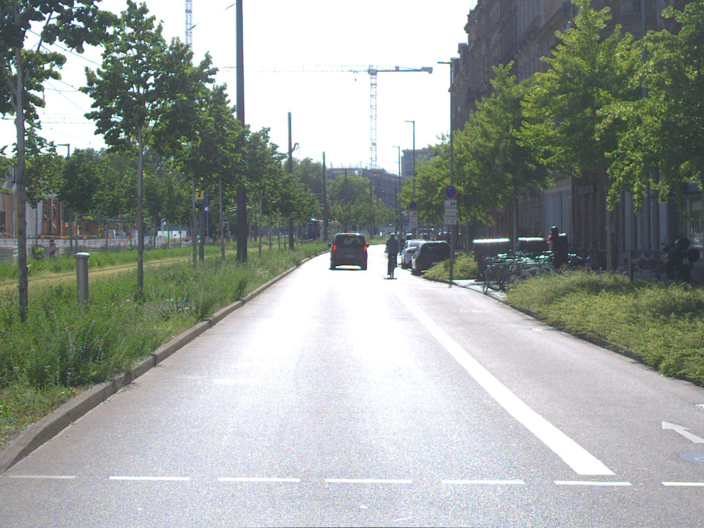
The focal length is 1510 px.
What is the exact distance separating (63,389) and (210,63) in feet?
44.7

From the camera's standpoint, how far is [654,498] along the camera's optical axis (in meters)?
9.32

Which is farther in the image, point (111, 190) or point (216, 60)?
point (111, 190)

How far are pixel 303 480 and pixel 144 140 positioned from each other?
18065mm

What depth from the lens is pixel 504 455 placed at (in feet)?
35.9

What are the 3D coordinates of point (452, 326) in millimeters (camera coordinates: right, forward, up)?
(1827, 27240, -1128)

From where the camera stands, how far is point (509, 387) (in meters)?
16.1

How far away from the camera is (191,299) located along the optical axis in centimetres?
2599

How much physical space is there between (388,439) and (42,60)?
7.08 meters

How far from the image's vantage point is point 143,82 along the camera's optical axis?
26305 mm

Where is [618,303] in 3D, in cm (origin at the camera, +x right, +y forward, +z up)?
(455, 2577, -68)

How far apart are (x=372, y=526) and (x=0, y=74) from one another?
9930 mm

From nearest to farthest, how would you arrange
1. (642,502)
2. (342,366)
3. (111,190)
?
1. (642,502)
2. (342,366)
3. (111,190)

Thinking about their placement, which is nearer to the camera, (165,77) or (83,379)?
(83,379)

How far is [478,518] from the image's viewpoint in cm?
848

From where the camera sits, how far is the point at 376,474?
1005 cm

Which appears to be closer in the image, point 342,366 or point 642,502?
point 642,502

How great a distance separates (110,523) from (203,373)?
876 centimetres

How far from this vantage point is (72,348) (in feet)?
46.6

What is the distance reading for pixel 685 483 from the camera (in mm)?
9760

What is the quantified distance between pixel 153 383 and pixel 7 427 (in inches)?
175

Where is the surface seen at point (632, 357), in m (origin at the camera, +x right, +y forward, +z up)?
(3.94, 21.16, -1.30)

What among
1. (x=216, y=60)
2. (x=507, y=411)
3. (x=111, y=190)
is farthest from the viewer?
(x=111, y=190)
